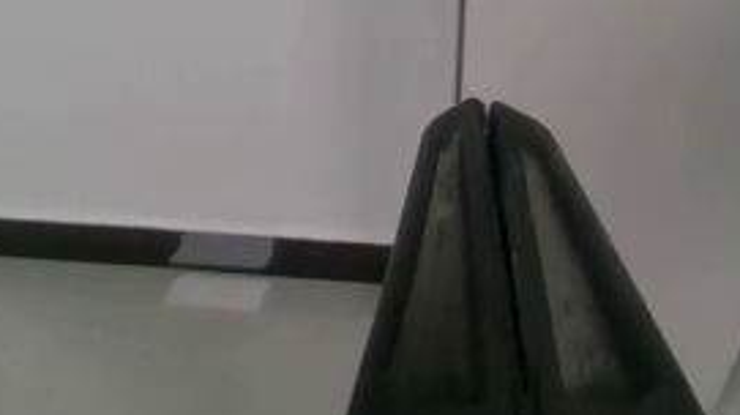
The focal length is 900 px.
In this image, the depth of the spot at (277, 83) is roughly 88 centimetres.
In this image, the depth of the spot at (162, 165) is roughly 100 centimetres.
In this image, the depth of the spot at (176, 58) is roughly 88 centimetres.
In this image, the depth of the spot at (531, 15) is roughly 54 centimetres.
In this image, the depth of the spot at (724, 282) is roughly 67 centimetres.
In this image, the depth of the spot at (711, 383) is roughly 75 centimetres.
